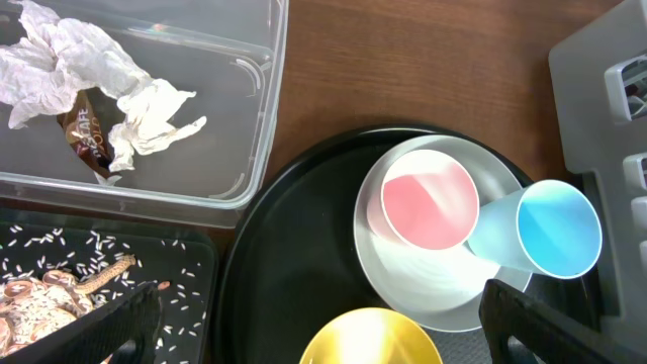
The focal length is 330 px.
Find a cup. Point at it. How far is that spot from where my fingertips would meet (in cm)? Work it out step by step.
Where the fingertips would meet: pixel (320, 298), depth ~ 9.5 cm
Cup: pixel (560, 218), depth ~ 27.9 cm
Forward = object depth - fingertip depth = 27.9 - 9.5 = 18.4 cm
Right of the fingertips ~ 20.4 cm
Down from the fingertips ~ -0.3 cm
Straight-line distance = sqrt(forward**2 + right**2 + down**2) = sqrt(18.4**2 + 20.4**2 + (-0.3)**2) = 27.5 cm
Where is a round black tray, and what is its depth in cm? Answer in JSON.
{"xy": [295, 282], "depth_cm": 30.1}
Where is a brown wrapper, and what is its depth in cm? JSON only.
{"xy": [79, 121], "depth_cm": 27.2}
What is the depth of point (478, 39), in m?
0.402
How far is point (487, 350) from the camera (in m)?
0.312
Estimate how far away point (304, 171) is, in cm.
31.8
